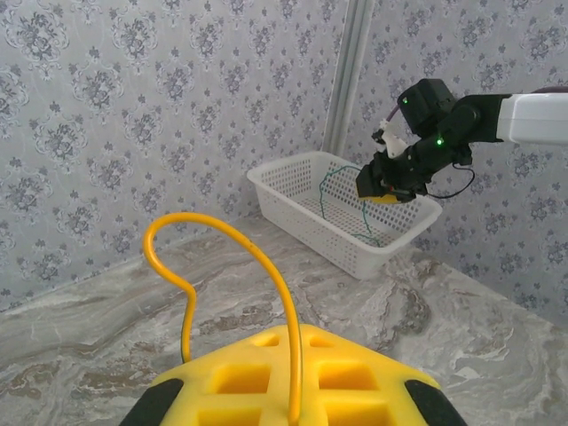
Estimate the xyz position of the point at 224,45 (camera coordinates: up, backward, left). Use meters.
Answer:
(0.281, -0.579, 0.106)

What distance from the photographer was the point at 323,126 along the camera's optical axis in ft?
2.867

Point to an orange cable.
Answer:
[223,226]

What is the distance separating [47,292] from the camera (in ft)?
1.798

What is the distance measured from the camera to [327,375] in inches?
2.80

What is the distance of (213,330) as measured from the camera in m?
0.514

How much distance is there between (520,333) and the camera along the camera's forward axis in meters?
0.582

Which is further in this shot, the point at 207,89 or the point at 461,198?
the point at 461,198

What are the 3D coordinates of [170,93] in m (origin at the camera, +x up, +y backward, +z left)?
(0.190, -0.550, 0.186)

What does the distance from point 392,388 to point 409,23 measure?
0.796 m

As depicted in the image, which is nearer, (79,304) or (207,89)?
(79,304)

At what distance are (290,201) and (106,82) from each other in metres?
0.349

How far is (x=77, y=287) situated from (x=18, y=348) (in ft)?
0.374

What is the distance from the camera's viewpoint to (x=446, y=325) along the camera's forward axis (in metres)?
0.577

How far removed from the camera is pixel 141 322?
509mm

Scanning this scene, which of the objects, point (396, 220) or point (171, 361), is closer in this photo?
point (171, 361)

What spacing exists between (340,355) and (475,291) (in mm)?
692

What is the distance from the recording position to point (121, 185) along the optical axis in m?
0.559
